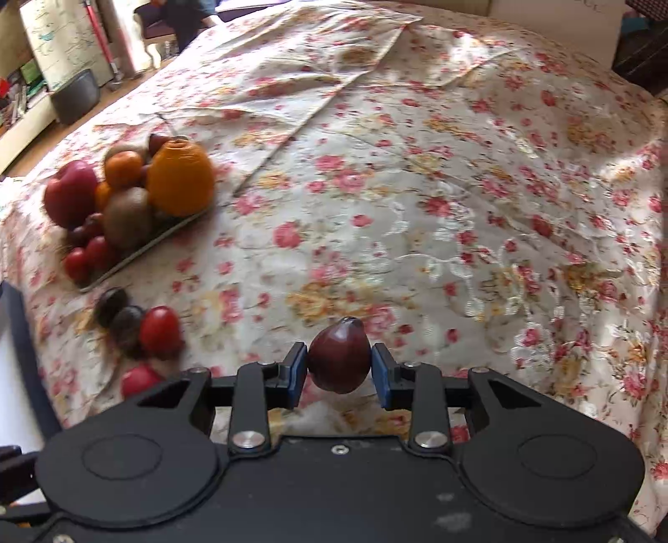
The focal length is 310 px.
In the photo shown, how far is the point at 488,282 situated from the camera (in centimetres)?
21.0

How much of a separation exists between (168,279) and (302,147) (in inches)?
6.90

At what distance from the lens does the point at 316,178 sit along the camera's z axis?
0.856ft

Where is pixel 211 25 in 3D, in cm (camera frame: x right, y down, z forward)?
(-62.9, -120.2, 103.9)

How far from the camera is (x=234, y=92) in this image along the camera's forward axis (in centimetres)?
33.9

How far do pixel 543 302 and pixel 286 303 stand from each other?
192mm

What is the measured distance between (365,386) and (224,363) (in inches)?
3.58

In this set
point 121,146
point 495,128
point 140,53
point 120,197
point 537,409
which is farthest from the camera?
point 140,53

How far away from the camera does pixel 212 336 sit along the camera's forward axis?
0.196m

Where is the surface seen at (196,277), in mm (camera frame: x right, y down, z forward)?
(-112, 2, 221)

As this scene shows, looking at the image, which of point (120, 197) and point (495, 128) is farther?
point (495, 128)

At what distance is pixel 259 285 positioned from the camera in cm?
21.2

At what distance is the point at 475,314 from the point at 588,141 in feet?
1.074

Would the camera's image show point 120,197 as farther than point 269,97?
No

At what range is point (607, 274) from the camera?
0.708 feet

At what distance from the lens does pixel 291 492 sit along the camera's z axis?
0.043 m

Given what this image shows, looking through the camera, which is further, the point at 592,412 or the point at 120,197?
the point at 120,197

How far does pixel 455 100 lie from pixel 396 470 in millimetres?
462

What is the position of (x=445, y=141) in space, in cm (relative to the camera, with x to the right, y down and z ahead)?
(10.8, -14.1, 29.5)

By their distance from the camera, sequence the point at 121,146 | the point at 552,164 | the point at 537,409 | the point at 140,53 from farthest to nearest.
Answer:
the point at 140,53, the point at 552,164, the point at 121,146, the point at 537,409

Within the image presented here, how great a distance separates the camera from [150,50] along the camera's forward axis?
148.5 centimetres

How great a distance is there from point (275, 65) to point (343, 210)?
0.296 m

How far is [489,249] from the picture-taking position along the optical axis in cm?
22.4
